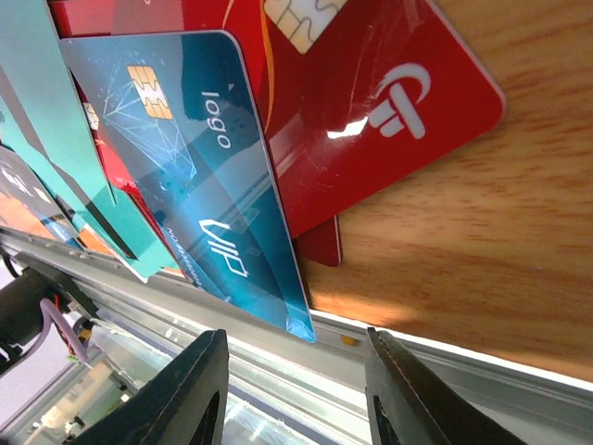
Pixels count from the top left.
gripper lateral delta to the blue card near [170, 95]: Left by 2.5 cm
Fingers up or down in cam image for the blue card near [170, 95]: Up
